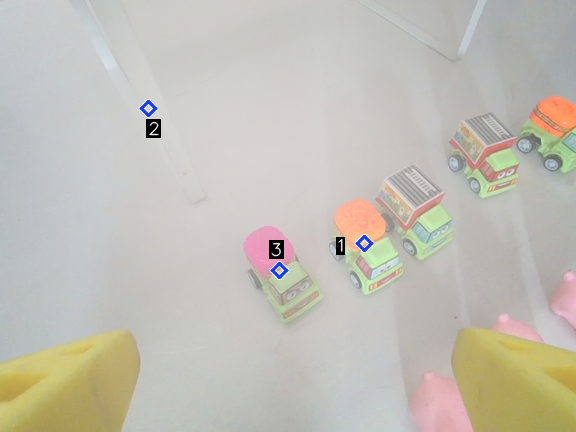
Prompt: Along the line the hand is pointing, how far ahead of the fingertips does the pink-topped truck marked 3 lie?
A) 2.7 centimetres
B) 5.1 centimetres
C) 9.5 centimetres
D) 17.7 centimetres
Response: C

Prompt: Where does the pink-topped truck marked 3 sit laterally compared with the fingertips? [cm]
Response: Left: 0.7 centimetres

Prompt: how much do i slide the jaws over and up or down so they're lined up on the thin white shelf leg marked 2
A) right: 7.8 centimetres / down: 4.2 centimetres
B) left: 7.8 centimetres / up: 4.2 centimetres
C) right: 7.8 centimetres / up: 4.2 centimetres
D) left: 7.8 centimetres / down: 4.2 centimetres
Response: B

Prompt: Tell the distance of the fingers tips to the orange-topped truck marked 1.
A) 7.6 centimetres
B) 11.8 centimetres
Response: B

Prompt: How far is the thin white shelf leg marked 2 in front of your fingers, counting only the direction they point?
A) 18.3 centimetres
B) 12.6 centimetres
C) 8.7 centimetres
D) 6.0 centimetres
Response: B

